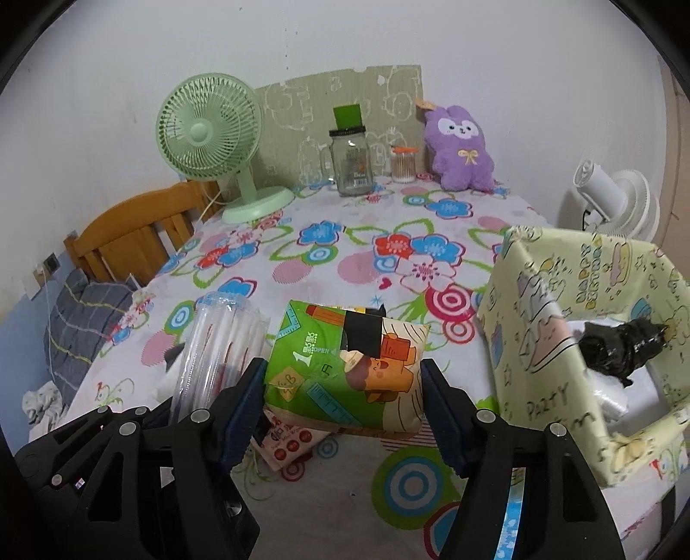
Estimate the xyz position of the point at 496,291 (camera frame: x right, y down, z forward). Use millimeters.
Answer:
(109, -3, 167)

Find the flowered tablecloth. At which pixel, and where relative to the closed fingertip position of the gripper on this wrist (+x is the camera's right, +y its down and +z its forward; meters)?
(345, 241), offset (0.002, -0.112, 0.238)

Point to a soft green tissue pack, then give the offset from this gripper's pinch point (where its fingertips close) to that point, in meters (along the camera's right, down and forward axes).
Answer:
(345, 371), offset (0.000, -0.005, -0.022)

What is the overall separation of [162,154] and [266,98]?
280 mm

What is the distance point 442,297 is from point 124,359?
390 mm

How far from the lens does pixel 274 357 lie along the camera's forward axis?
0.369 feet

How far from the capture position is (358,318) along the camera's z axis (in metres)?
0.123

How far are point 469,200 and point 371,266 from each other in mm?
269

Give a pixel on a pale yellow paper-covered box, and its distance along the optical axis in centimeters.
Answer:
[560,327], 8.4 centimeters

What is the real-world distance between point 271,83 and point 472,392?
2.272 ft

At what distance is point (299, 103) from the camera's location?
499 mm

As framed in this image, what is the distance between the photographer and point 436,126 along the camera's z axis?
0.450 meters

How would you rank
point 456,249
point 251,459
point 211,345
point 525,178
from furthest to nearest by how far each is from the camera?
point 525,178
point 456,249
point 251,459
point 211,345

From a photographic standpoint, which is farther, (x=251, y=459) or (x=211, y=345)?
(x=251, y=459)

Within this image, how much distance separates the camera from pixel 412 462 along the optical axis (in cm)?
14.1

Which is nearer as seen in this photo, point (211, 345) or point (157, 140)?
point (211, 345)

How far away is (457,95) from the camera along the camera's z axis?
0.449 metres

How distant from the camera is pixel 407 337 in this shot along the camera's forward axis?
115 millimetres

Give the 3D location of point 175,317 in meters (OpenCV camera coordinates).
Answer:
(-0.219, 0.029, 0.298)

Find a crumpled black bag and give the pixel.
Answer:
(621,350)

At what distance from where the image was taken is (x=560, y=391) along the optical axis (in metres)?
0.074
